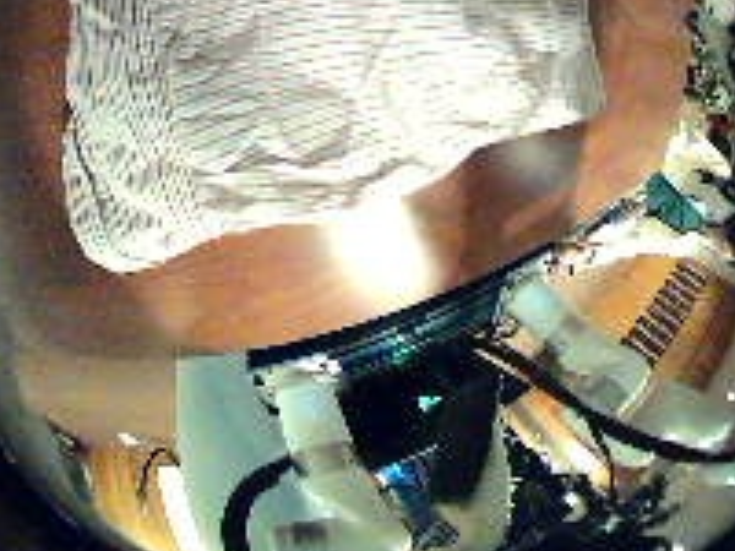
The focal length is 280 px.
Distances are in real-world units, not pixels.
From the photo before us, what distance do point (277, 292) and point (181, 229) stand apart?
13.9 cm

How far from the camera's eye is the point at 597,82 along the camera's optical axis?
0.581ft

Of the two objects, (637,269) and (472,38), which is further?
(637,269)

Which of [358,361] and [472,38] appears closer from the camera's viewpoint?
[472,38]

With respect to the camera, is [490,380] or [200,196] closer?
[200,196]

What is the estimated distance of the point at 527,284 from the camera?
528 mm

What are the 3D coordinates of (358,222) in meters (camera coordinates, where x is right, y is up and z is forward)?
(-0.008, 0.042, 0.228)

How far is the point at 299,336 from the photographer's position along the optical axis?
314 mm

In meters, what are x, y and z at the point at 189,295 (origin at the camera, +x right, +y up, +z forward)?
(-0.151, -0.030, 0.232)

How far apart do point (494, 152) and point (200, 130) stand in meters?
0.23

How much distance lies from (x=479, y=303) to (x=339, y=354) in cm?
26.6

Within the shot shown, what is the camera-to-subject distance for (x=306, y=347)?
45.3 cm

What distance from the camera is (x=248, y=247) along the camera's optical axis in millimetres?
213

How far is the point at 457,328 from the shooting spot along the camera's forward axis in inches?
22.29

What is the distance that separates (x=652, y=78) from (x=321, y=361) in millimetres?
727

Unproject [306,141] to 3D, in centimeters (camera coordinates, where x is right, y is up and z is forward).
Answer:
(-3.1, 6.1, 12.2)

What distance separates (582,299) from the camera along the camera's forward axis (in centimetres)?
375.6

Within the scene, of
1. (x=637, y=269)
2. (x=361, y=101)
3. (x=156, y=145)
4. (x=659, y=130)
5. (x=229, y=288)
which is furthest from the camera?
(x=637, y=269)

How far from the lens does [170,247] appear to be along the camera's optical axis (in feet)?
0.43

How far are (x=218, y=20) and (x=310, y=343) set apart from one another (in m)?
0.43

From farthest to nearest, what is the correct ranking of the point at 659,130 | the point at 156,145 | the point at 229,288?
the point at 659,130
the point at 229,288
the point at 156,145

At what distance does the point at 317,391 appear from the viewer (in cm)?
46.4

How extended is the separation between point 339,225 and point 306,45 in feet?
0.46
